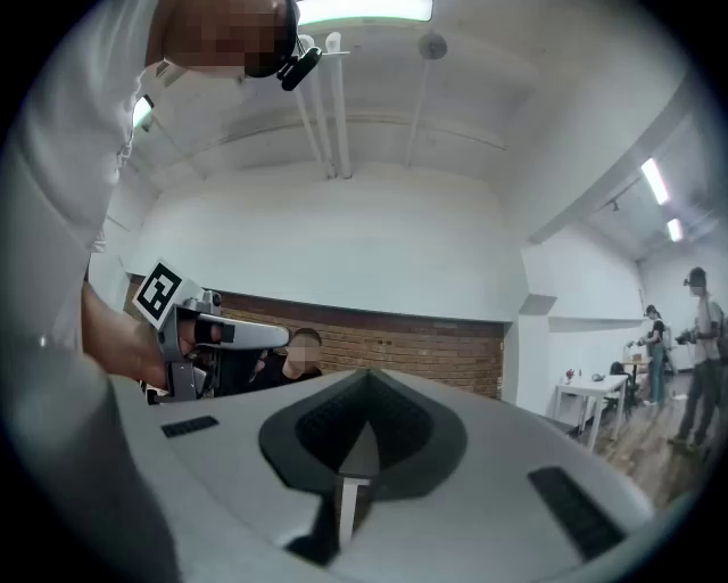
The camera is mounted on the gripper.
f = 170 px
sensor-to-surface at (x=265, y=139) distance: 1.44 m
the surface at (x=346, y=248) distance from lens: 1.40 m
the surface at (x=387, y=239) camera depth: 1.43 m
